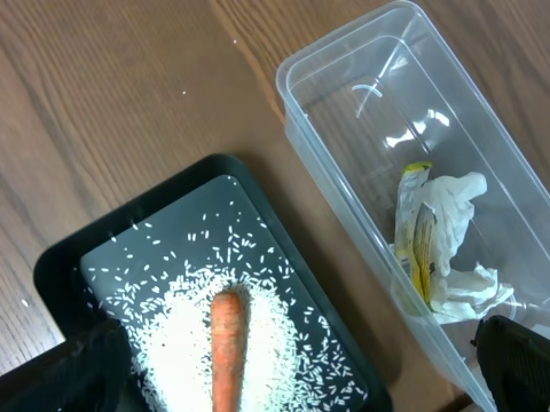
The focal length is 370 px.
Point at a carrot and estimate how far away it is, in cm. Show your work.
Pixel: (227, 313)
Edges: (212, 351), (243, 351)
Apparent size = 243 - 212 = 31 px
Real size: about 2.6 cm
Depth = focal length * real size / apparent size = 370 * 2.6 / 31 = 31.0 cm
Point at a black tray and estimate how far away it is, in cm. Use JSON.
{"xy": [64, 284], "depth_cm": 31.6}
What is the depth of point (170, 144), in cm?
34.9
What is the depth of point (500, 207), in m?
0.33
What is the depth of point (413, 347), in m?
0.35
